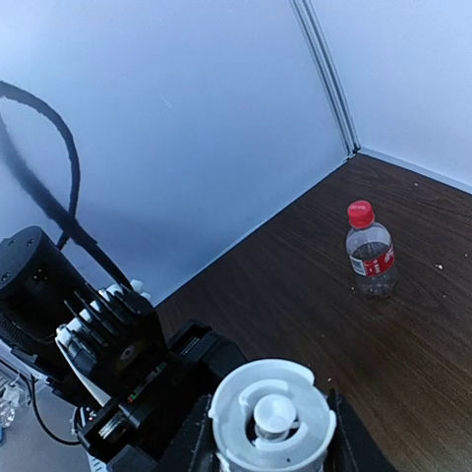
In the image, the sideways direction away from the red cap at <360, 210> for the gripper is left.
As viewed by the camera, the gripper fingers sit, relative to the red-capped bottle, on the left.
